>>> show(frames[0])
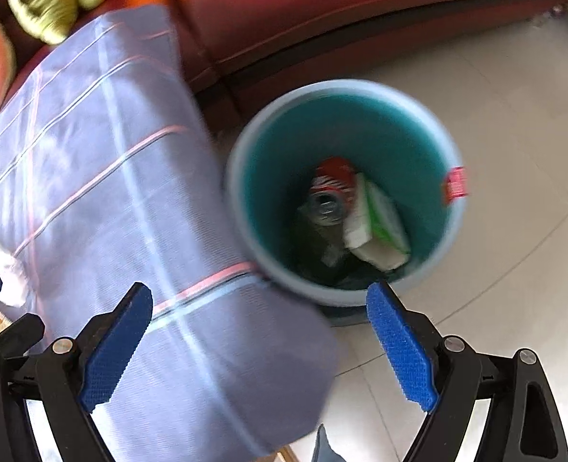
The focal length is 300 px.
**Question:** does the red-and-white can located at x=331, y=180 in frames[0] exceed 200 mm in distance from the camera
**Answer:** Yes

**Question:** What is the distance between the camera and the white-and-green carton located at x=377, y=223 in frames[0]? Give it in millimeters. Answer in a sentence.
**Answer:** The range from the camera to the white-and-green carton located at x=377, y=223 in frames[0] is 335 mm.

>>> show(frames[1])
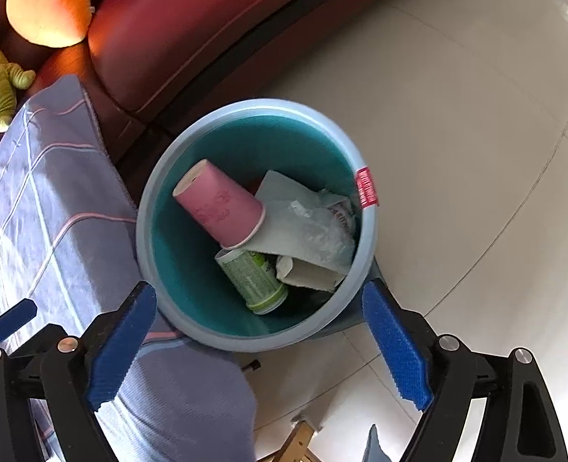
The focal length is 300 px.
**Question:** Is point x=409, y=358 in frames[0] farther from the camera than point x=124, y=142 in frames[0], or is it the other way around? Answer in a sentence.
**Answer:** Between point x=409, y=358 in frames[0] and point x=124, y=142 in frames[0], the one lying at greater depth is point x=124, y=142 in frames[0].

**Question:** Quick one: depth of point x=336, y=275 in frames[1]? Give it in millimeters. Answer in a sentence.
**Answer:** The scene depth at point x=336, y=275 in frames[1] is 306 mm.

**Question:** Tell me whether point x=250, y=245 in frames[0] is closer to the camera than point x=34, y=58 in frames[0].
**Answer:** Yes

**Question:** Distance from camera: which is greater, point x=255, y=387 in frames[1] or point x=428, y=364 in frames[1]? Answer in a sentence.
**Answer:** Comparing how far point x=255, y=387 in frames[1] and point x=428, y=364 in frames[1] are from the camera, the farther is point x=255, y=387 in frames[1].

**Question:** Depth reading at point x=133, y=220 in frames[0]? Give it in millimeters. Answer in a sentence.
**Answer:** By my estimate, point x=133, y=220 in frames[0] is 220 mm from the camera.

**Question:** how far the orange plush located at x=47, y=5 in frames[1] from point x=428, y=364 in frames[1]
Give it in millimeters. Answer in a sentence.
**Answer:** A straight line from the orange plush located at x=47, y=5 in frames[1] to point x=428, y=364 in frames[1] would be 970 mm long.

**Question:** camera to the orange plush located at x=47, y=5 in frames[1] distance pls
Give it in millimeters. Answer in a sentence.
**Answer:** The camera sees the orange plush located at x=47, y=5 in frames[1] at a depth of 405 mm.

